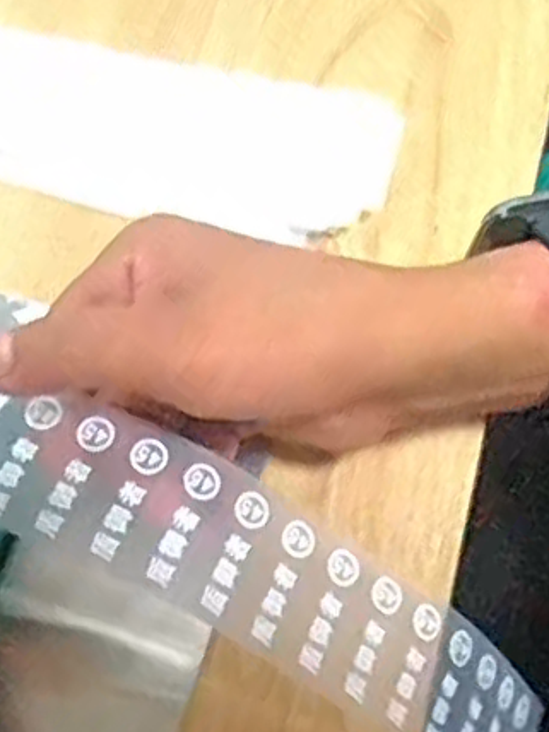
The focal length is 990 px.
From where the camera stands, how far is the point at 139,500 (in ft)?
0.880

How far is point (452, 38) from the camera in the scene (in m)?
0.389

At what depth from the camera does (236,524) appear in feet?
0.899

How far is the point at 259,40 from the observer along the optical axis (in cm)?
39.4

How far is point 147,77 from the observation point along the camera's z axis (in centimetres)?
37.5

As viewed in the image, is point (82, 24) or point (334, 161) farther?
point (82, 24)

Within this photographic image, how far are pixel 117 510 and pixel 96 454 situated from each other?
0.018m

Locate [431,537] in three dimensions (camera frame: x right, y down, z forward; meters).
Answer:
(0.049, 0.054, 0.309)

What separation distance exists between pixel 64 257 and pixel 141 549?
13.7cm

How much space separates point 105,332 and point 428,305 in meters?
0.086

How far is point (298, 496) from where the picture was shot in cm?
31.6

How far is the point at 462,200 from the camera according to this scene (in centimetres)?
36.2

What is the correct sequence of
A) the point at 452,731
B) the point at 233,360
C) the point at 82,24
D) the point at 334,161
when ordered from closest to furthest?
the point at 233,360, the point at 452,731, the point at 334,161, the point at 82,24

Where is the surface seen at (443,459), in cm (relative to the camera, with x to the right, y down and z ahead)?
(5.5, 3.0, 31.9)

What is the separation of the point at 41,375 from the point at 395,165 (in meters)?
0.163

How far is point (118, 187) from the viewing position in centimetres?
36.5

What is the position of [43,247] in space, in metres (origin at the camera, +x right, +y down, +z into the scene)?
(-0.084, -0.043, 0.361)

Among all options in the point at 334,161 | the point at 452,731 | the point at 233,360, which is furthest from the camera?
the point at 334,161

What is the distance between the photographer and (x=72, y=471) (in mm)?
271

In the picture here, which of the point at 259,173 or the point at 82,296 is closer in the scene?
the point at 82,296

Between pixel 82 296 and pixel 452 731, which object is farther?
pixel 452 731

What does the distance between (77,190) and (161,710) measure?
188 mm

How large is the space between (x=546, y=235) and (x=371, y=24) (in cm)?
15.1
